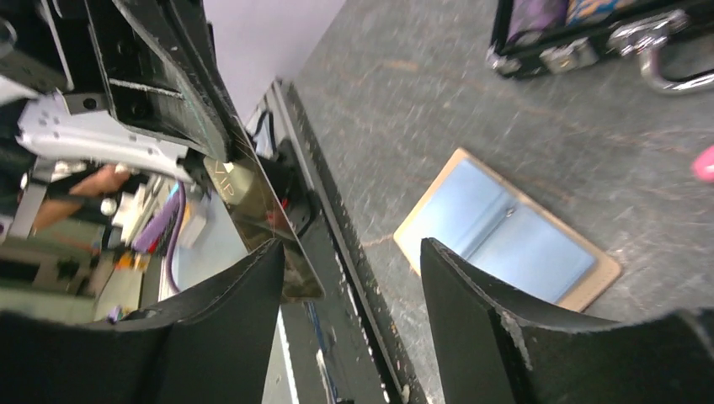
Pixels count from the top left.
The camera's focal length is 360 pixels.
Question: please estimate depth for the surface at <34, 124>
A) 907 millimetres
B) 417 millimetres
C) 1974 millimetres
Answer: B)

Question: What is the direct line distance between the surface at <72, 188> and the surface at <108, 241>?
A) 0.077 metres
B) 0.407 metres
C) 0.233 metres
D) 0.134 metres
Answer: B)

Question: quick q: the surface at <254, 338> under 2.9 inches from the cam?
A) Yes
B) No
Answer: B)

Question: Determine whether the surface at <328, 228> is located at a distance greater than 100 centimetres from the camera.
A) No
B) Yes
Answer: A)

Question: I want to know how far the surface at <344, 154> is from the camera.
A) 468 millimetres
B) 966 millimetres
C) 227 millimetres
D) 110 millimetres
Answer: A)

